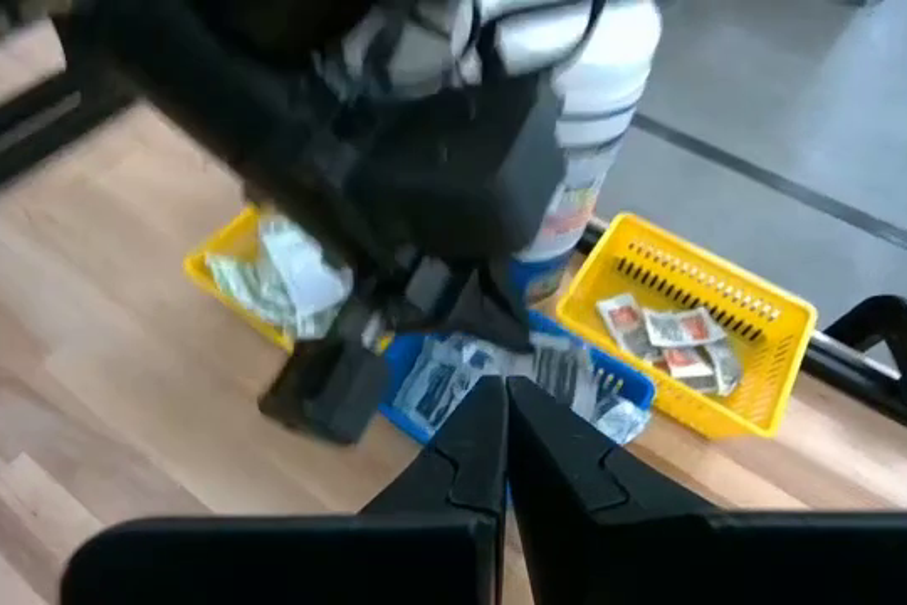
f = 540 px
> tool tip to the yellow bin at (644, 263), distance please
34.6 cm.
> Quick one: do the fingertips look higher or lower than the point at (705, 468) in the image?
Higher.
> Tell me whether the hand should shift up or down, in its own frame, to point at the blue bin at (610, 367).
Down.
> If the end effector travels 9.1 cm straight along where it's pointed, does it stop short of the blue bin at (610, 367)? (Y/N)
Y.
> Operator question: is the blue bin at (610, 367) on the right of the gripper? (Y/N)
Y.
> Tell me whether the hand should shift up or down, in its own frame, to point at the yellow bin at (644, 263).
Down.
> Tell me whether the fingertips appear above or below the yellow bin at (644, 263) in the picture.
Below.
